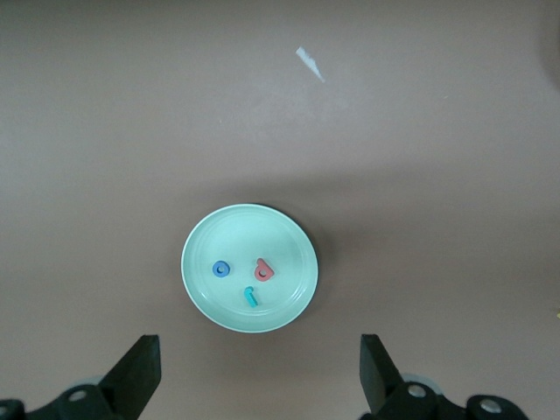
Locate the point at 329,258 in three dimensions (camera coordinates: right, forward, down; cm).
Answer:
(6.9, 49.9, 6.6)

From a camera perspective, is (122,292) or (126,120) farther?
(122,292)

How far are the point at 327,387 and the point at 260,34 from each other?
536 millimetres

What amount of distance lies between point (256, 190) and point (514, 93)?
0.361 m

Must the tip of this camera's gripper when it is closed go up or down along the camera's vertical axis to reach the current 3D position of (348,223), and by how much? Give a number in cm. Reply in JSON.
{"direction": "up", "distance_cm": 4.8}

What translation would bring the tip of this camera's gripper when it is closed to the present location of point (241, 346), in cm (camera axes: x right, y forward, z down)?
(-5.5, 37.8, 15.0)

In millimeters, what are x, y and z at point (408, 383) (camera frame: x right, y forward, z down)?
(41, 110, 56)

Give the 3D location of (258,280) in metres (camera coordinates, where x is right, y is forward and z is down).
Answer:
(-0.036, 0.508, 0.100)

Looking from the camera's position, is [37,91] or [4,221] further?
[4,221]

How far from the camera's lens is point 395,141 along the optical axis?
0.456m

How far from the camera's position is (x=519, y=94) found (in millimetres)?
433

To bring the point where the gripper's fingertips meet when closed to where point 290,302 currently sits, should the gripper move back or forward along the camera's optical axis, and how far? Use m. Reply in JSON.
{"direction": "forward", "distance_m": 0.341}

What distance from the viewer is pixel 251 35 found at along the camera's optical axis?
0.437 meters

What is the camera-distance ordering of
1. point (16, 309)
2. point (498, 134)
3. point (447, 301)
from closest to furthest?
point (498, 134), point (447, 301), point (16, 309)

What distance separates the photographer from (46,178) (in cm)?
50.0

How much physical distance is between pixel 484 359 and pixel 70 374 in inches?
26.78

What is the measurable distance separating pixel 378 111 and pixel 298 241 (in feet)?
0.679

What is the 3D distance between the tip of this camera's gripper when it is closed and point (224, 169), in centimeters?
34.7

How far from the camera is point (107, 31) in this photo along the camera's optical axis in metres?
0.448

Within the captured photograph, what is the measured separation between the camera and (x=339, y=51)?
17.13 inches

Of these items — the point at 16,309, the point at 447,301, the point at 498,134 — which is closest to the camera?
the point at 498,134

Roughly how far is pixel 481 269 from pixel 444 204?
0.377 ft

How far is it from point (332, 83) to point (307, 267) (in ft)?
0.835

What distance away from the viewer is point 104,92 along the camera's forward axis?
1.529 feet

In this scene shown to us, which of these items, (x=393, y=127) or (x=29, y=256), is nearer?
(x=393, y=127)

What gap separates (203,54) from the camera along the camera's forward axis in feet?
1.466

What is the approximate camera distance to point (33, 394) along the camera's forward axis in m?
0.590
